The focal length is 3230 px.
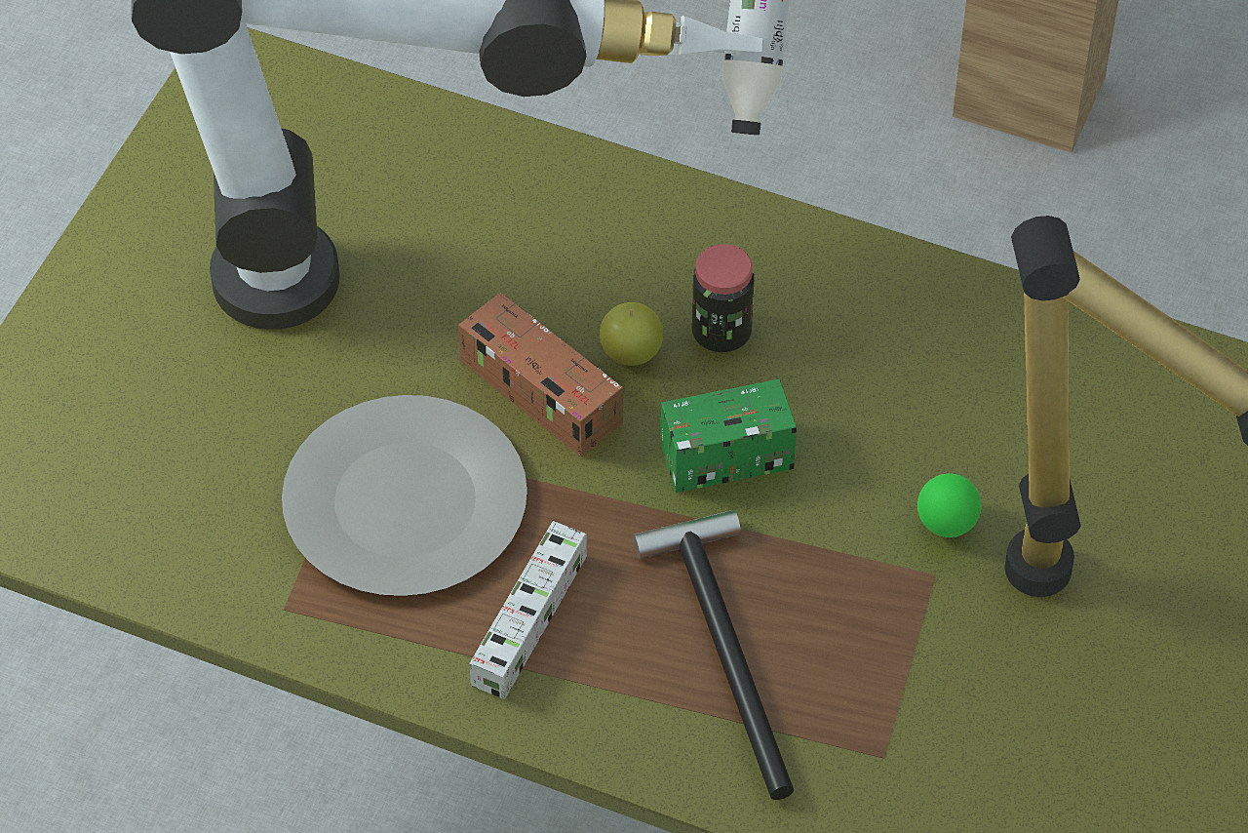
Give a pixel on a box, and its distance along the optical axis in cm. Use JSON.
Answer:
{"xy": [527, 610], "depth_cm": 328.9}

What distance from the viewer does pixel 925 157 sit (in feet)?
15.867

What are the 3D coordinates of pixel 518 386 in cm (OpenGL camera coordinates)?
(-11.4, 3.2, -346.6)

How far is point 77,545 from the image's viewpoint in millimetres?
3391

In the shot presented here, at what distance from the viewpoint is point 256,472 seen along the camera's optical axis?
344.7 cm

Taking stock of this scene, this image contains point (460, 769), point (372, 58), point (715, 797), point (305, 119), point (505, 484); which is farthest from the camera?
point (372, 58)

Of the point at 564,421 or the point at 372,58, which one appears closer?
the point at 564,421

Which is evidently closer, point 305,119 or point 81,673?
point 305,119

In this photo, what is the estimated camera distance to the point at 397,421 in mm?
3472

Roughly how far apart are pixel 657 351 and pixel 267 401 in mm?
427

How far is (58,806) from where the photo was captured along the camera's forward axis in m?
4.179

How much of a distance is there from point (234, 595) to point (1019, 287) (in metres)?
0.939

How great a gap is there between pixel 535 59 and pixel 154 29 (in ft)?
1.271

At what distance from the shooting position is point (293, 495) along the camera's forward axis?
3411mm

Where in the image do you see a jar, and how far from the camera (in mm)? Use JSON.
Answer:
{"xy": [722, 297], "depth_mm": 3461}

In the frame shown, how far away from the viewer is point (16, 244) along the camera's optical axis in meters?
4.740

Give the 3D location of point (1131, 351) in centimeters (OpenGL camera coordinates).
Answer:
(55.7, 7.1, -354.2)

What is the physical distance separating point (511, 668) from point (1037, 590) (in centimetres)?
55.2

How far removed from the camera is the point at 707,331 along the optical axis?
3512mm
